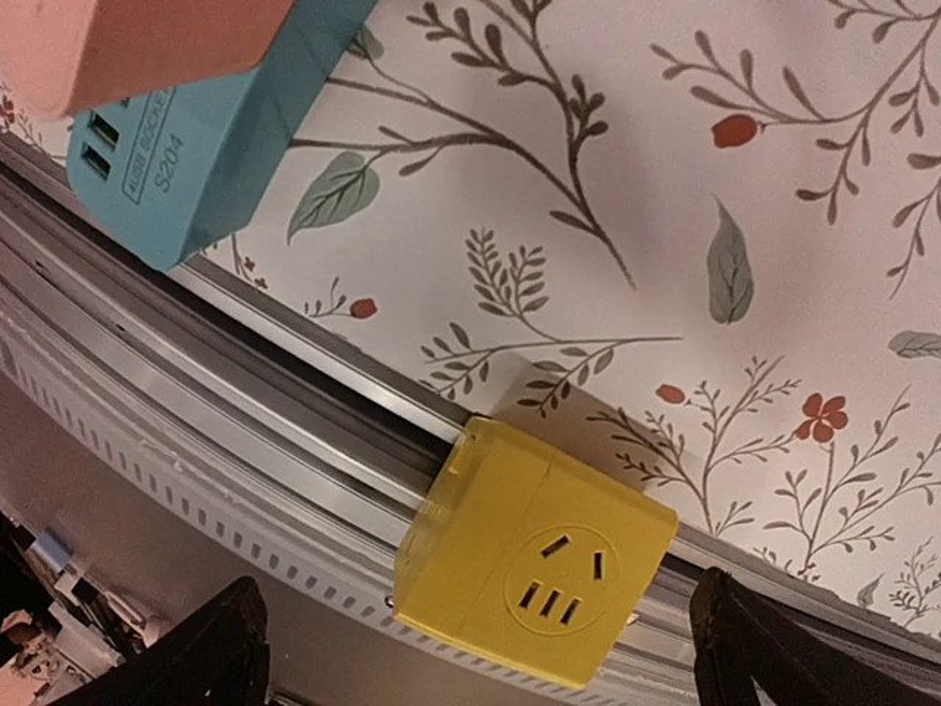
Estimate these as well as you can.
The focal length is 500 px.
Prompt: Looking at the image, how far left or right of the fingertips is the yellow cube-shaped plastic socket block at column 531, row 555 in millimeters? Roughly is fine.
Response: 13 millimeters right

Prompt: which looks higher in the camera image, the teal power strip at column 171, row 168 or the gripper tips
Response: the teal power strip at column 171, row 168

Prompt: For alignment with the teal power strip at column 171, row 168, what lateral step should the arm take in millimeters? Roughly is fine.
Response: 67 millimeters left

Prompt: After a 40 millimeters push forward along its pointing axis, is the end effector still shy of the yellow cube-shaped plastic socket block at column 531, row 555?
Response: no

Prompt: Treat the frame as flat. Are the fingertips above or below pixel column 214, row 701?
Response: above

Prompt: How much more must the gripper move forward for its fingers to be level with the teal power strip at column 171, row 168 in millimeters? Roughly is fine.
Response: approx. 37 millimeters

